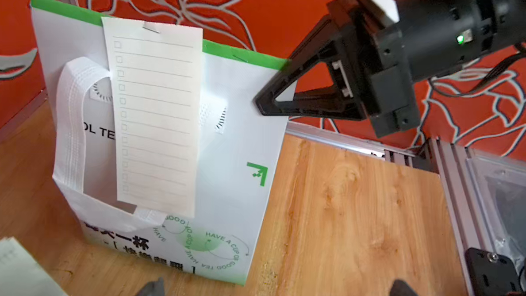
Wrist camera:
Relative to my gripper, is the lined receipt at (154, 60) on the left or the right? Left, as far as I can tell.
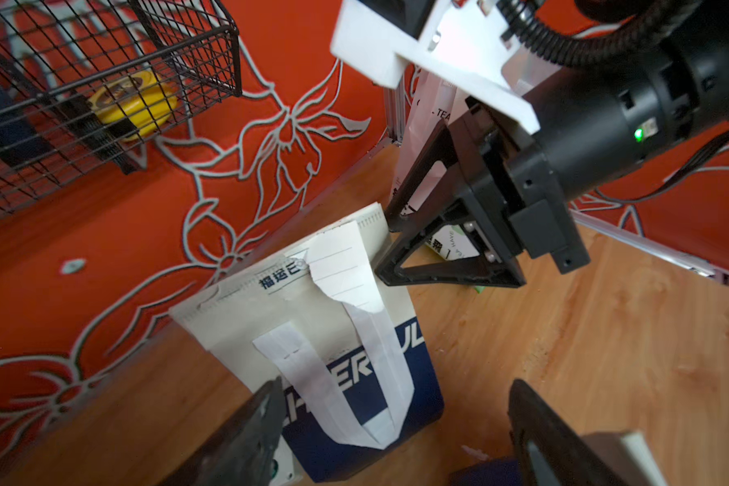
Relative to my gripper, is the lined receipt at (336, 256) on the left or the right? Left, as far as I can tell.
